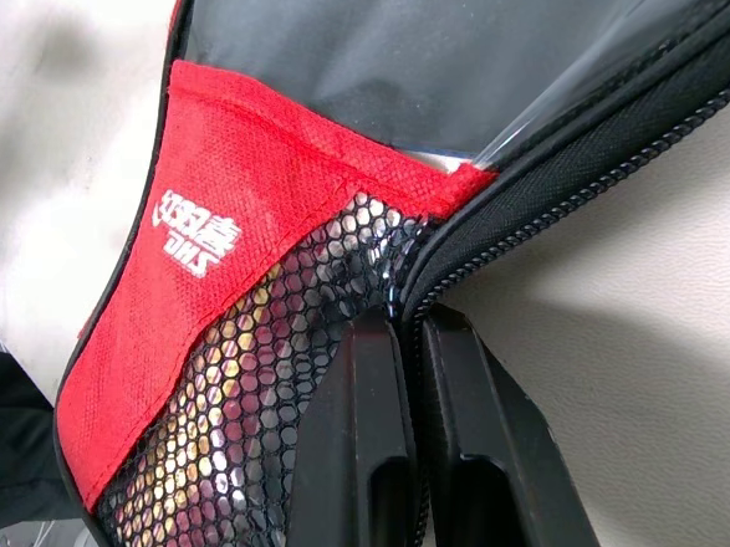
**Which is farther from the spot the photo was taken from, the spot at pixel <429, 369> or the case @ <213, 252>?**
The case @ <213, 252>.

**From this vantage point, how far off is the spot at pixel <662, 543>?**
82 mm.

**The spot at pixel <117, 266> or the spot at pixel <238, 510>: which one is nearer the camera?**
The spot at pixel <238, 510>.

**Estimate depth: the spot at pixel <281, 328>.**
103 mm.

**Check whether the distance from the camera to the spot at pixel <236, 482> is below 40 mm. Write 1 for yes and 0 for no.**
0

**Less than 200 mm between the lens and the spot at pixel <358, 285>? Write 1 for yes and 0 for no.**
1

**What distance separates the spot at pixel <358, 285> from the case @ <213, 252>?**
38 mm.

